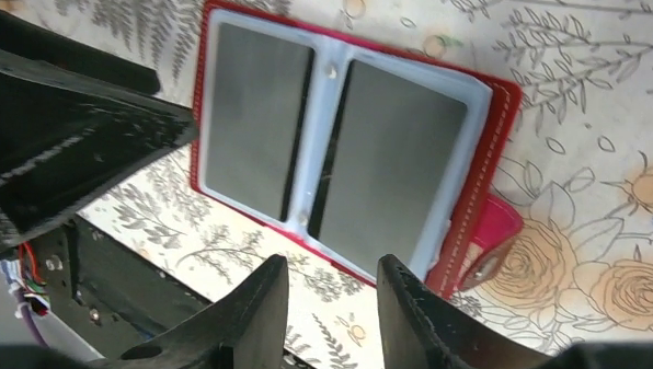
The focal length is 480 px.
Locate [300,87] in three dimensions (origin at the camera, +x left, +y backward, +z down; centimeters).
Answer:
(1.1, -20.9, -4.2)

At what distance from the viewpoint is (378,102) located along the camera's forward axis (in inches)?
7.43

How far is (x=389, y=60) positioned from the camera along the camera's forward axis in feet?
0.599

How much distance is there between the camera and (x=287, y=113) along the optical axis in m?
0.217

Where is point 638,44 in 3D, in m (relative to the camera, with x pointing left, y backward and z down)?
(-0.096, -0.145, -0.043)

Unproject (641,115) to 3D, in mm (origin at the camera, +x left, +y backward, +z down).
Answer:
(-100, -148, -22)

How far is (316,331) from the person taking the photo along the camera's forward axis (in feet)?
0.830

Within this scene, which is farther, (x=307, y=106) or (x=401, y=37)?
(x=307, y=106)

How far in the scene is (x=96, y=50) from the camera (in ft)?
0.787

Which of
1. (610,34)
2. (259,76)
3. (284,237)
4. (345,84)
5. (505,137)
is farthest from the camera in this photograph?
(284,237)

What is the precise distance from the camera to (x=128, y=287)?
0.355m

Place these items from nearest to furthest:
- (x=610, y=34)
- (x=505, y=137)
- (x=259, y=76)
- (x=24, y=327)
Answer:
(x=610, y=34), (x=505, y=137), (x=259, y=76), (x=24, y=327)

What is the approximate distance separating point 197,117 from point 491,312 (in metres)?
0.173

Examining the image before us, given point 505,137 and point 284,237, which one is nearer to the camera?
point 505,137

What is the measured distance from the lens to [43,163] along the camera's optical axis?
177 mm

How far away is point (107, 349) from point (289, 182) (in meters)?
0.273

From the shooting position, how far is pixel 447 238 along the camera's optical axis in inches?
7.33

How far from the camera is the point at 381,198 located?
0.199 m

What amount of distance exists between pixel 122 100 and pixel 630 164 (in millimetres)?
183

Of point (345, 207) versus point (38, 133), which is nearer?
point (38, 133)

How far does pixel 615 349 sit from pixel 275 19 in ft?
0.678

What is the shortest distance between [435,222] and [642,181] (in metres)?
0.071

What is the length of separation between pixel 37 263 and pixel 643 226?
450mm
